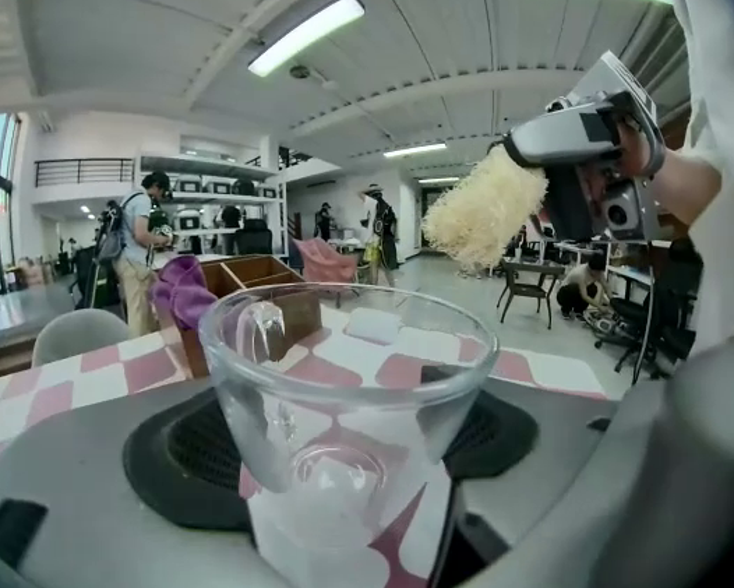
Measure the scrubber seen at (483, 208) to the spot at (306, 138), straight line. (in m) Roughly is fine. 4.3 m
Does the spot at (306, 138) or the scrubber seen at (483, 208) sit farther from the camera? the spot at (306, 138)
Tell me if the spot at (469, 138) is farther away than the spot at (207, 171). yes
Quick one: the spot at (388, 145) or the spot at (491, 313), which is farther out from the camera? the spot at (388, 145)
Which one's nearer, the spot at (416, 115) or the spot at (163, 131)? the spot at (416, 115)
Compute the norm of the vector from the spot at (207, 171) to the spot at (491, 313). (in m) Roughly is fine. 4.0 m
Compute the norm of the vector from the spot at (163, 131) to the spot at (388, 145). (in m) Roughly is fine. 7.0 m
